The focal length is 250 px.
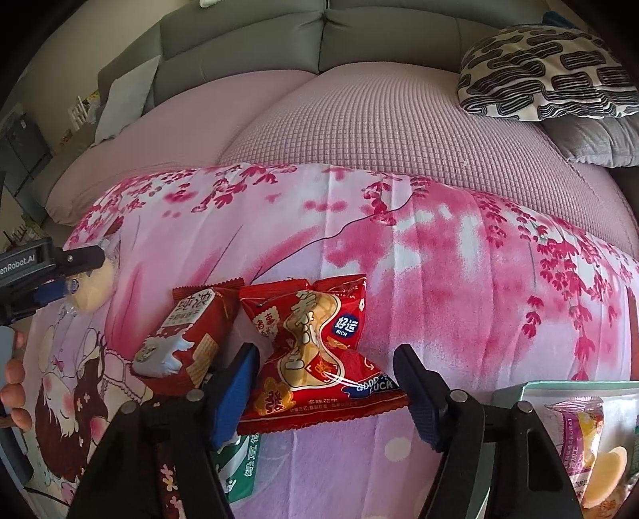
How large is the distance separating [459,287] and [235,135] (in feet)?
1.326

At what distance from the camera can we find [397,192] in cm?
17.9

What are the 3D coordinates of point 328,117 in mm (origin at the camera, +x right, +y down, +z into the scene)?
(5, -205, 258)

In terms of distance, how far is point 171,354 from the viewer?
95mm

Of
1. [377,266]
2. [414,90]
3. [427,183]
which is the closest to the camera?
[377,266]

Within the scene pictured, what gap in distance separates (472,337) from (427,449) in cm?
6.8

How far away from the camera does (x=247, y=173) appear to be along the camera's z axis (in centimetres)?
21.8

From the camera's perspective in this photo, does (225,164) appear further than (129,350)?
Yes

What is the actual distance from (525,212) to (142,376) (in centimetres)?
30.1

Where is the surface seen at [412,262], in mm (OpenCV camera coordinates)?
(56, -13, 149)

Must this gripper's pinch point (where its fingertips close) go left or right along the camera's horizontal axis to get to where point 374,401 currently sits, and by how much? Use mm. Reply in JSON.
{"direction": "right", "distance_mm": 19}

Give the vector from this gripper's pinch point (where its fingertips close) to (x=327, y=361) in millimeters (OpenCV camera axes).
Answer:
(0, -5, -36)

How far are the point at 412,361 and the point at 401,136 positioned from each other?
235 millimetres

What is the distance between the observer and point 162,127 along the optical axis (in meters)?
0.406

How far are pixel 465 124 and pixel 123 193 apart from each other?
1.546 ft

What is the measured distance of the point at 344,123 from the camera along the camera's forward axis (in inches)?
9.67

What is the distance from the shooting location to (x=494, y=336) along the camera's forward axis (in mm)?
119

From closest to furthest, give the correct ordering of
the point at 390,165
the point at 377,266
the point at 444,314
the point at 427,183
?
the point at 444,314 → the point at 377,266 → the point at 427,183 → the point at 390,165

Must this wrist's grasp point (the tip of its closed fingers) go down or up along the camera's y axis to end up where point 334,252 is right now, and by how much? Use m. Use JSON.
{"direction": "up", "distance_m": 0.055}

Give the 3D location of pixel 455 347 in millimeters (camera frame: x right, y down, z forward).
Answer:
(74, 37, 121)

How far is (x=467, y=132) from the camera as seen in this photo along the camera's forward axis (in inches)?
8.31

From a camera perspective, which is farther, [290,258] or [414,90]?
[414,90]

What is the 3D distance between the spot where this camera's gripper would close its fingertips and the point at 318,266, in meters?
0.054

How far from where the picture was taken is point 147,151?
0.355 m

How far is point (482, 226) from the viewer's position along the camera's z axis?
6.04 inches

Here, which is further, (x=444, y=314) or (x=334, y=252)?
(x=334, y=252)

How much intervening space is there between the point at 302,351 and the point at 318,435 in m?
0.055
